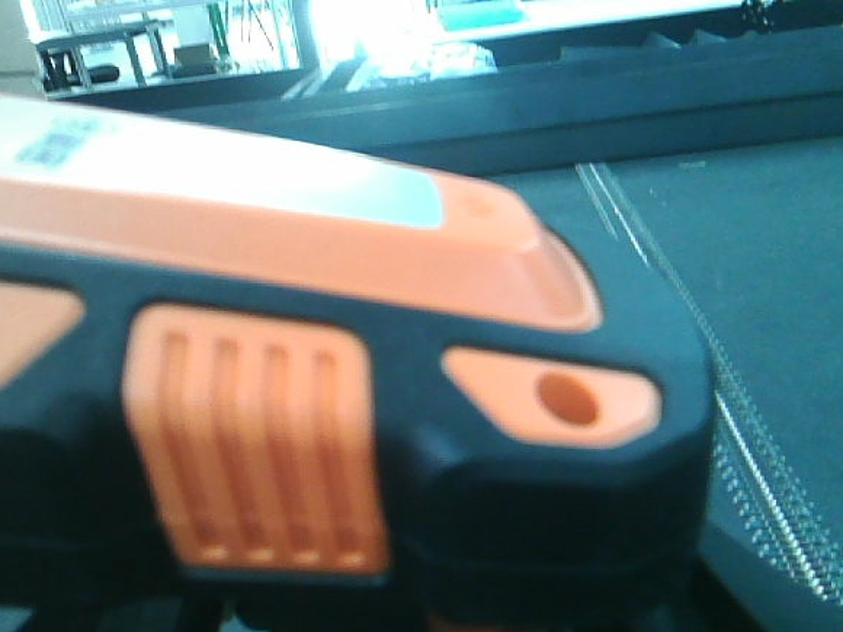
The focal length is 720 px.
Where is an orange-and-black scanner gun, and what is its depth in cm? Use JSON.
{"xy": [308, 384], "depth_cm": 6.0}
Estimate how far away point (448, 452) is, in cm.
6.1
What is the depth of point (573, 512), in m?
0.06
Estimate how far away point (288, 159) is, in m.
0.09
